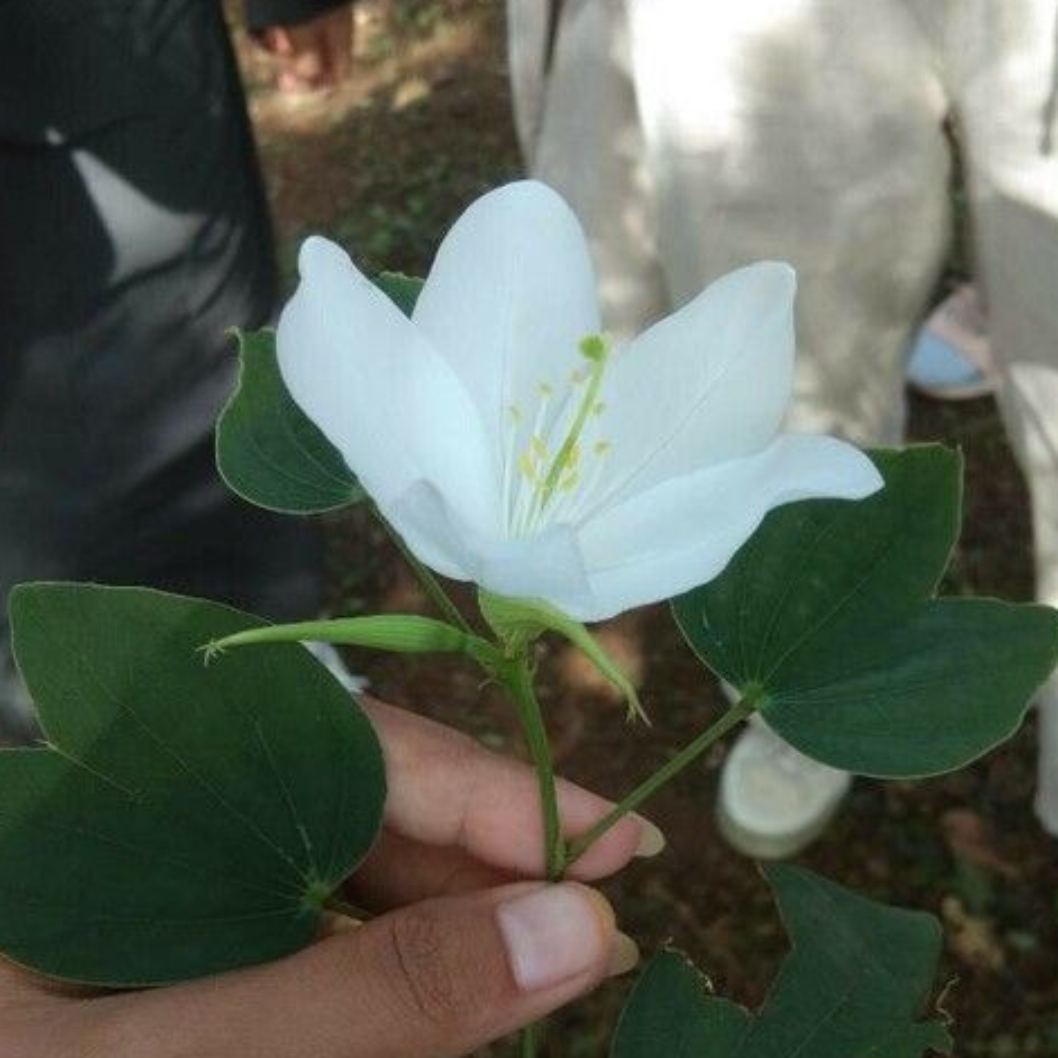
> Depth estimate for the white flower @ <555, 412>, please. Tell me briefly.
That's 0.361 m.
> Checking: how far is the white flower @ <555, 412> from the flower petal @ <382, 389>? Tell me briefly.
Around 0.036 m.
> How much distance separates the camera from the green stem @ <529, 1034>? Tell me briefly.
I'd say 0.383 m.
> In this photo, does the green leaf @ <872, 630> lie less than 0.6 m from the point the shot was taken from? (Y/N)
Y
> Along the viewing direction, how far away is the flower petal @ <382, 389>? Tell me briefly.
Estimated at 0.334 m.
